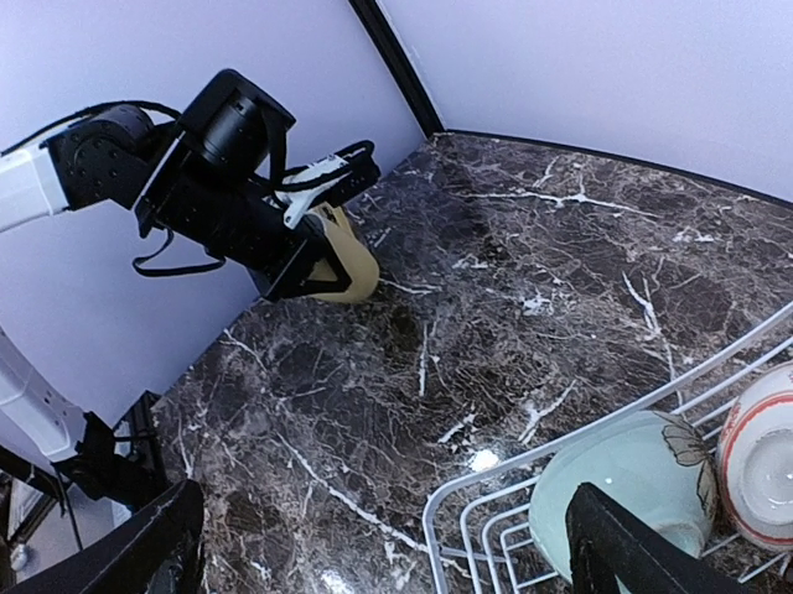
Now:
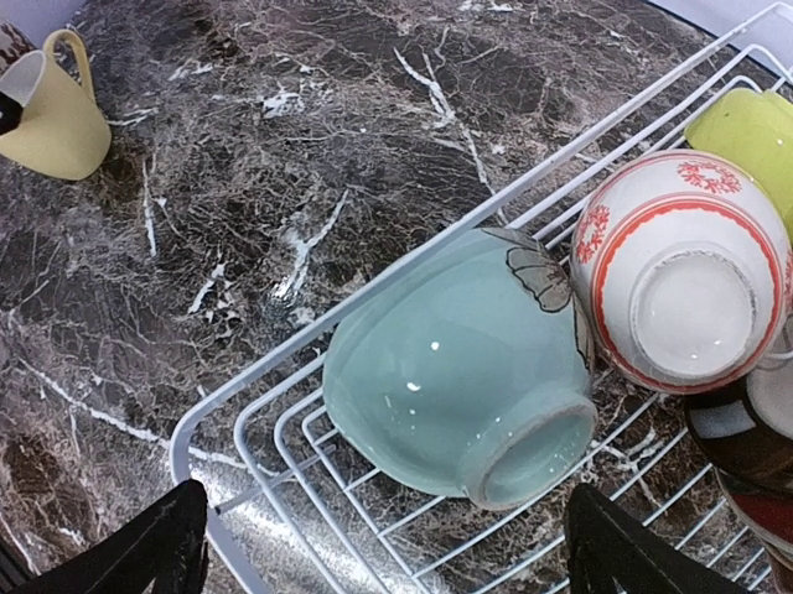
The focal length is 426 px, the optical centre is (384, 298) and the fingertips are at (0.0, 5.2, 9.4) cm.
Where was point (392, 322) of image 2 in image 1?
[583, 461]
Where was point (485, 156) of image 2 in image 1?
[677, 365]
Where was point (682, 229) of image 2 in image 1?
[782, 416]
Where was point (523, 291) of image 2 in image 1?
[668, 450]
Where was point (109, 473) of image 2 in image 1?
[324, 536]
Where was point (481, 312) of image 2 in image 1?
[639, 460]
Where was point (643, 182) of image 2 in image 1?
[767, 384]
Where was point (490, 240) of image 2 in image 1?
[655, 418]
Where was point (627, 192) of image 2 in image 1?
[756, 391]
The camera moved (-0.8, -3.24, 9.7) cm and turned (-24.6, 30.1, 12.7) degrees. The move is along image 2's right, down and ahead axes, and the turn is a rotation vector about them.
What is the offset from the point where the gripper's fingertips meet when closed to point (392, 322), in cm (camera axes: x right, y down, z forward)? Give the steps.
In image 1: (583, 461)
Lens distortion: too large to triangulate
Depth ≈ 13.7 cm
Right of the camera = (x − centre x) × depth / focal length = (392 − 384) × 13.7 / 426 = 0.3 cm
Down from the camera = (y − centre y) × depth / focal length = (322 − 298) × 13.7 / 426 = 0.8 cm
Offset = (right, down, depth) − fingertips = (0.3, 0.8, 13.7) − (0.0, 5.2, 9.4) = (0.3, -4.4, 4.3) cm
Between the fingers? no
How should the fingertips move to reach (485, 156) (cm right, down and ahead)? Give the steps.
In image 1: (677, 365)
Lens distortion: too large to triangulate
Depth ≈ 25.4 cm
Right of the camera ≈ 6.3 cm
Down from the camera ≈ -9.0 cm
Offset = (right, down, depth) − fingertips = (6.3, -9.0, 25.4) − (0.0, 5.2, 9.4) = (6.3, -14.2, 16.0) cm
Between the fingers? no
